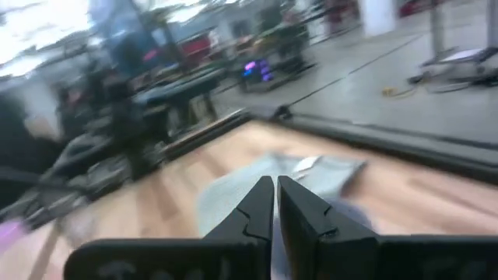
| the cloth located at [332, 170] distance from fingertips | 32.1 cm. |
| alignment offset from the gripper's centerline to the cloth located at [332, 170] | Right: 12.2 cm and down: 13.0 cm. |
